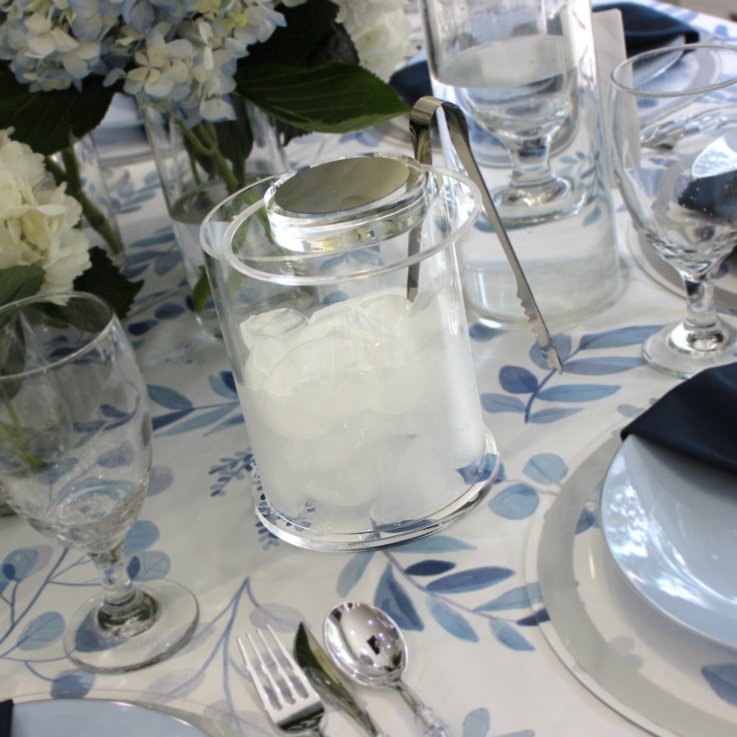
- Looking at this photo, what's the depth of the glass vase located at <208, 180>?
- 86.5 centimeters
- Please tell me the depth of the glass foot located at <141, 642> as seen from the camera.
- 62.9 centimeters
- Compute the norm of the vector from the glass vase located at <208, 180> to the glass foot located at <141, 642>.
- 35.7 centimeters
- Straight-line distance, point <623, 353> to point <493, 618>?
- 24.5 centimeters
- Say the depth of point <710, 147>.
- 70.5 centimeters
- From the camera's point of view, is point <623, 353> or point <493, 618> farther away?
- point <623, 353>
- What's the distance to point <540, 21> from the camera position?
- 77.0 centimeters
